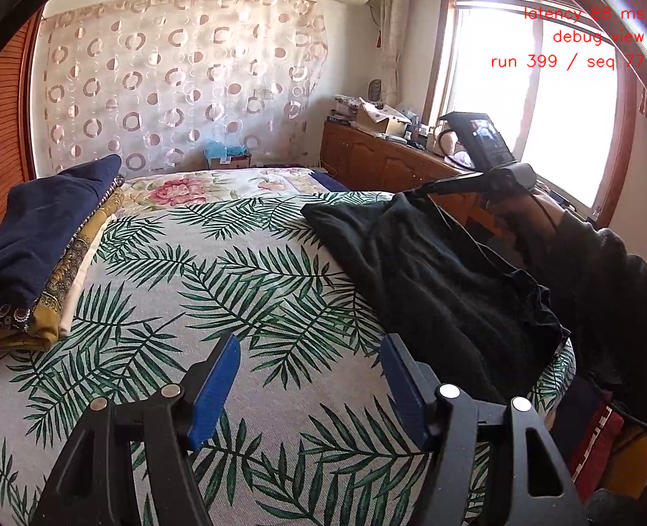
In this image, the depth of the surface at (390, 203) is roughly 40.4 cm.
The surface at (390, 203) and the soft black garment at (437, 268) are 16.0 cm apart.
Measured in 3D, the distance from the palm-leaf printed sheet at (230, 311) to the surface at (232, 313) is 0.3 cm.
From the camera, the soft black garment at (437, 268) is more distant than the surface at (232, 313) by 7.2 cm.
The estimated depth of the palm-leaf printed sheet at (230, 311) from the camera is 21.0 cm.
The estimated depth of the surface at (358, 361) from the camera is 19.2 cm.
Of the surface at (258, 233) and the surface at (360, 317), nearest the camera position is the surface at (360, 317).
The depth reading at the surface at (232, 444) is 12.2 cm.
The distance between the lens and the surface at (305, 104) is 184.6 cm.
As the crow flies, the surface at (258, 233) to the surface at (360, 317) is 16.2 cm.
